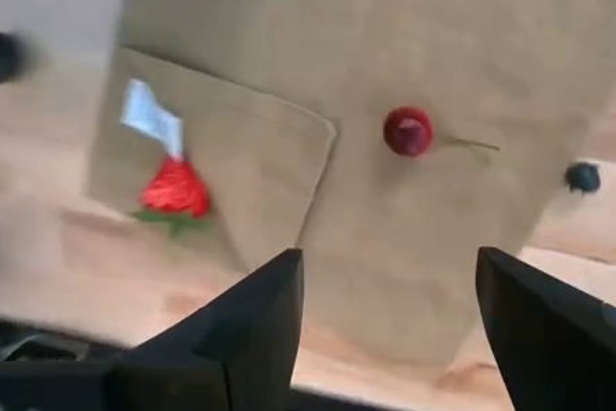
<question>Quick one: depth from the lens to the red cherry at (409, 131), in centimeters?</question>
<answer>About 20.8 cm.</answer>
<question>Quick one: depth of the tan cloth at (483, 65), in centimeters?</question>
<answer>About 20.8 cm.</answer>
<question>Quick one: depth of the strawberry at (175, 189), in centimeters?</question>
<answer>About 22.6 cm.</answer>
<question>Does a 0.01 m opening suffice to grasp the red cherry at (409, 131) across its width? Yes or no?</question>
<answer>no</answer>
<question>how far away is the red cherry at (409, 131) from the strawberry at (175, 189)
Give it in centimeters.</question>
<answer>About 12.0 cm.</answer>
